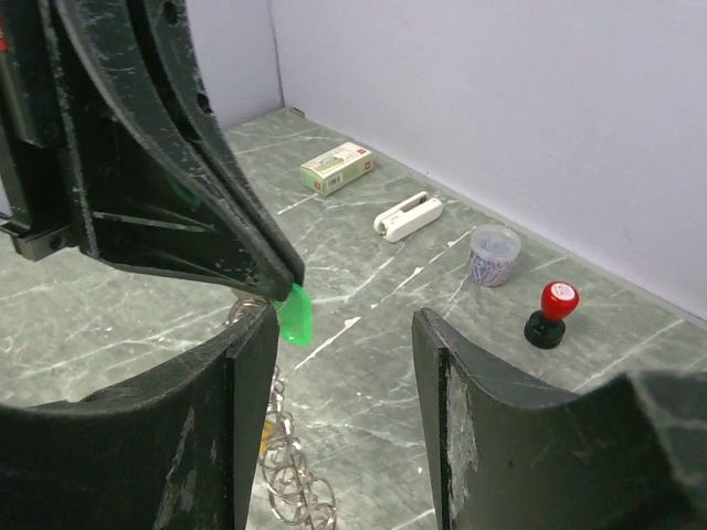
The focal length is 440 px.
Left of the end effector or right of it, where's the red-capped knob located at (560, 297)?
Right.
